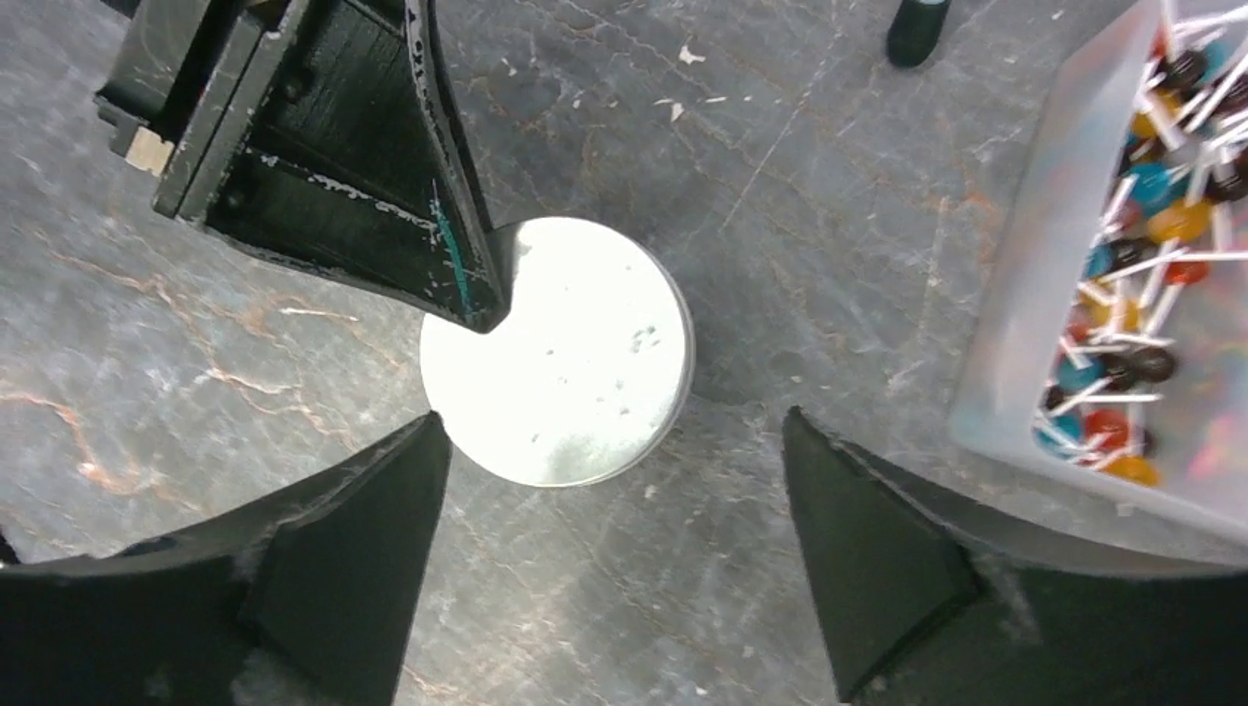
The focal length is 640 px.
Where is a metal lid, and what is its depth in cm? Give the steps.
Pixel: (567, 368)
Edge pixels: (473, 459), (650, 253)
Apparent span = sqrt((650 - 473)^2 + (459 - 253)^2) = 272 px
Actual span: about 8.2 cm
Depth = focal length * actual span / apparent span = 640 * 8.2 / 272 = 19.3 cm
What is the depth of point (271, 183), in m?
0.149
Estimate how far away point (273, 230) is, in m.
0.154
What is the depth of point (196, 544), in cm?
7.4
